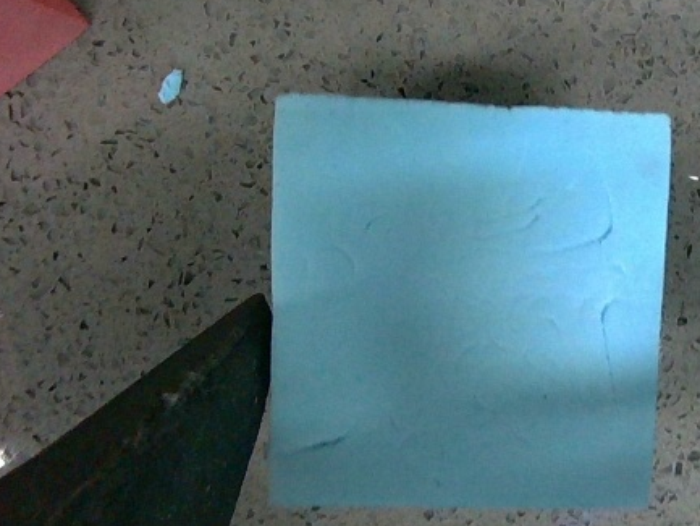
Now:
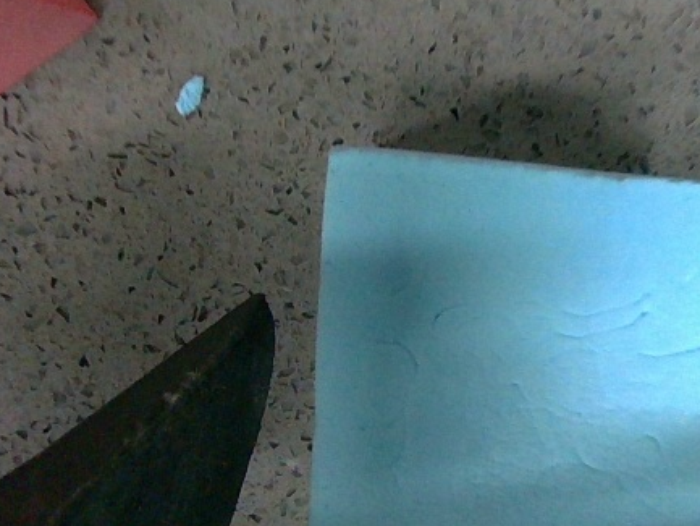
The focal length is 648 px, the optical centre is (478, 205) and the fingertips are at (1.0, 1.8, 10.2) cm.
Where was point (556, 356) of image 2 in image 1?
[466, 255]
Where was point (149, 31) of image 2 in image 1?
[133, 33]
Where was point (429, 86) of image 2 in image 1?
[378, 70]
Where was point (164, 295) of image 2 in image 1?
[153, 262]
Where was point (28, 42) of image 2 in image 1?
[29, 44]
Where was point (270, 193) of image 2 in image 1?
[244, 168]
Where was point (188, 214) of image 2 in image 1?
[172, 190]
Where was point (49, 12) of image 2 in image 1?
[47, 16]
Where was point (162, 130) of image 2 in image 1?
[147, 118]
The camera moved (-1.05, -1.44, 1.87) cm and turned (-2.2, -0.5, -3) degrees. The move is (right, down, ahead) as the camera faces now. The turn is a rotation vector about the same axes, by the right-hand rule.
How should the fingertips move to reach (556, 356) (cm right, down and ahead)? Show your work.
In image 1: (466, 255)
Lens distortion: small
With the camera's turn undone = (466, 255) rotated by (2.2, 0.5, 3) degrees = (470, 229)
Disparity in y = 229 - 356 = -127 px
Pixels from centre = 229 - 205 = 24 px
Depth = (focal length * move down - pixels from centre * move ahead) / disparity = (648 * (-1.44) - 24 * 1.87) / (-127) = (-933.12 - 44.88) / (-127) = -978 / (-127) = 7.7 cm
Right of the camera = (x - centre x) * depth / focal length = (556 - 478) * 7.7 / 648 = 0.9 cm
Down from the camera = (y - centre y) * depth / focal length = (356 - 205) * 7.7 / 648 = 1.8 cm
Offset = (right, down, depth) - fingertips = (0.9, 1.8, 7.7) - (1.0, 1.8, 10.2) = (-0.1, 0.0, -2.5) cm
Between the fingers? maybe
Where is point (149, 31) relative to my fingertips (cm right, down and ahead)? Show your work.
In image 1: (133, 33)
Lens distortion: small
With the camera's turn undone = (133, 33) rotated by (2.2, 0.5, 3) degrees = (146, -11)
Disparity in y = -11 - 31 = -42 px
Pixels from centre = -11 - 205 = -216 px
Depth = (focal length * move down - pixels from centre * move ahead) / disparity = (648 * (-1.44) - (-216) * 1.87) / (-42) = (-933.12 - (-403.92)) / (-42) = -529.2 / (-42) = 12.6 cm
Right of the camera = (x - centre x) * depth / focal length = (149 - 478) * 12.6 / 648 = -6.4 cm
Down from the camera = (y - centre y) * depth / focal length = (31 - 205) * 12.6 / 648 = -3.4 cm
Offset = (right, down, depth) - fingertips = (-6.4, -3.4, 12.6) - (1.0, 1.8, 10.2) = (-7.4, -5.2, 2.4) cm
Between the fingers? no
